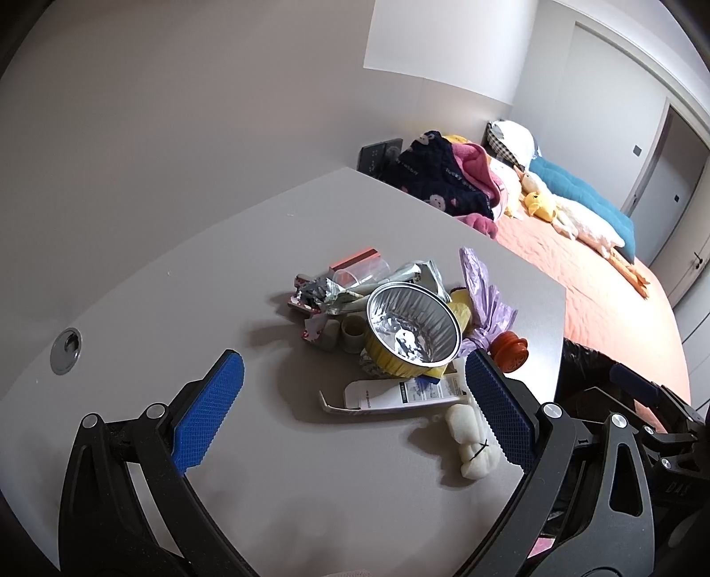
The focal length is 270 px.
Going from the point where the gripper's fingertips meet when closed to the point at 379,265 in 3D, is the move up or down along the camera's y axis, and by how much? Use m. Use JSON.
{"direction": "up", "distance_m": 0.053}

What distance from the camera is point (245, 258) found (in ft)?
1.057

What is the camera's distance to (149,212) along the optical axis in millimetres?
255

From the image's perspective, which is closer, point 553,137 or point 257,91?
point 257,91

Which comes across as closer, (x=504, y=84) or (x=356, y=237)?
(x=356, y=237)

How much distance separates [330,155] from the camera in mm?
485

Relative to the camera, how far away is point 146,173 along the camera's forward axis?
22.5 cm

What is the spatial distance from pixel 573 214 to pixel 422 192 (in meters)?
1.262

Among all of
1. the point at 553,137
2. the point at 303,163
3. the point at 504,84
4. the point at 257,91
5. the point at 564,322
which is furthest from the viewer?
the point at 553,137

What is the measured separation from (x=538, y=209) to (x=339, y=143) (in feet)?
4.047

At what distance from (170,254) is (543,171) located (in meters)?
2.047

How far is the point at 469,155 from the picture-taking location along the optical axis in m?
0.567

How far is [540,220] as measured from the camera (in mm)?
1206

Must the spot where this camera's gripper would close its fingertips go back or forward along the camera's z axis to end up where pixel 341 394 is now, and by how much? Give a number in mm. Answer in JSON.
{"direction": "forward", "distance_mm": 95}

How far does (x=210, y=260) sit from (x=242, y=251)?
0.144 ft

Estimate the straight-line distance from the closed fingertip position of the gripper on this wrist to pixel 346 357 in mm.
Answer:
128

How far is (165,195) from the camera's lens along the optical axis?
264mm

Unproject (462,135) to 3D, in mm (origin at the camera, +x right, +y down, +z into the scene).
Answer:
(498, -687, 1076)

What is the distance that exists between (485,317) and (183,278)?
1.154 feet

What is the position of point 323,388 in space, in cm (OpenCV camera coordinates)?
(-2.8, 9.4, 22.7)

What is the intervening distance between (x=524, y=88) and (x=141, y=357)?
10.379 feet

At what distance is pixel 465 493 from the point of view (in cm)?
16.9

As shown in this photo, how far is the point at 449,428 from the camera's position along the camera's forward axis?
0.635 ft

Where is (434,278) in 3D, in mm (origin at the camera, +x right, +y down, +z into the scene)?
(79, -4, 265)

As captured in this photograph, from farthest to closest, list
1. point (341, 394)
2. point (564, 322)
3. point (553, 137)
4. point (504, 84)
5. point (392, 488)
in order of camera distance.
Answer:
point (553, 137) → point (504, 84) → point (564, 322) → point (341, 394) → point (392, 488)

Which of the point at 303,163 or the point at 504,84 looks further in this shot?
the point at 504,84

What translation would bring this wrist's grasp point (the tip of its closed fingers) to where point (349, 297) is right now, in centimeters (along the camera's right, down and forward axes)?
(-0.5, -2.1, 10.8)
